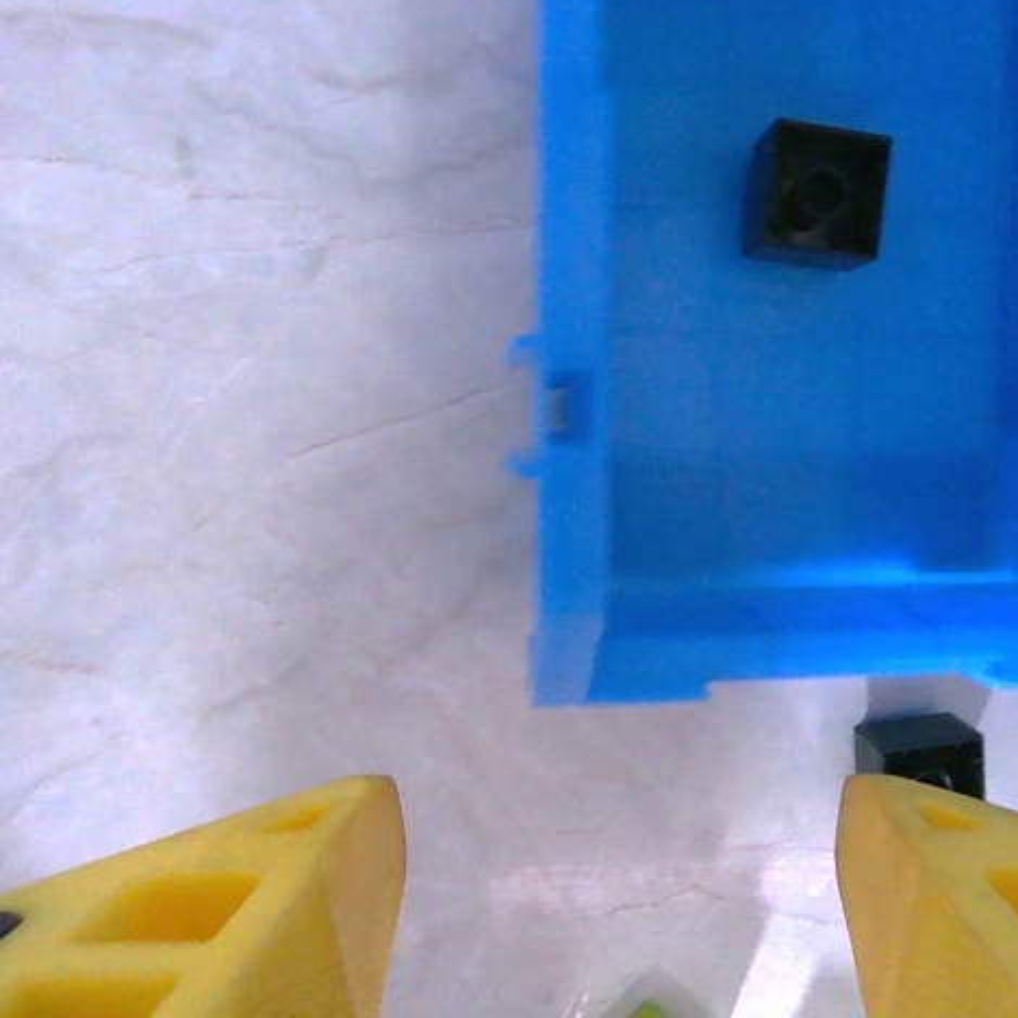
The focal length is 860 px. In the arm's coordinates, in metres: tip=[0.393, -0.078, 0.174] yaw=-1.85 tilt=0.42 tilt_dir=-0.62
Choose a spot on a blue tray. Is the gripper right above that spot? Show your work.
Blue tray: pixel (574, 522)
Spot straight below the gripper: (565, 669)
Gap right in the picture ≈ 0.000 m
Gap up in the picture ≈ 0.029 m
Picture right, in the arm's axes = (cos(yaw), sin(yaw)) = (cos(-1.85), sin(-1.85)) = (-0.276, -0.961)
Picture up, in the arm's axes = (-sin(yaw), cos(yaw)) = (0.961, -0.276)
Move = gap right × picture right + gap up × picture up = 0.000 × (-0.276, -0.961) + 0.029 × (0.961, -0.276) = (0.028, -0.008) m
New position = tip + move = (0.393, -0.078) + (0.028, -0.008) = (0.421, -0.086) m
Length of the move = √(0.028² + (-0.008)²) = 0.029 m
Lined up (within 0.02 m)? 0.029 ≥ 0.02, so no
